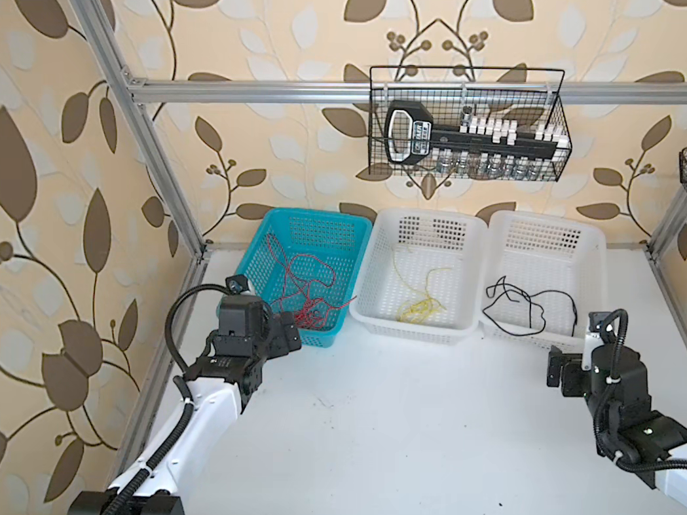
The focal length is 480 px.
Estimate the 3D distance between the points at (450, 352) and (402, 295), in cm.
18.8
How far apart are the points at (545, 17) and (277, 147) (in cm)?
58.1
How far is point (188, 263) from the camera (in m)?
1.260
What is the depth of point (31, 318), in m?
0.720
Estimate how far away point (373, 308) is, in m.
1.086
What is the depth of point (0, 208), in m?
0.667
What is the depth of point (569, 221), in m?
1.157
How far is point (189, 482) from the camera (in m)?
0.489
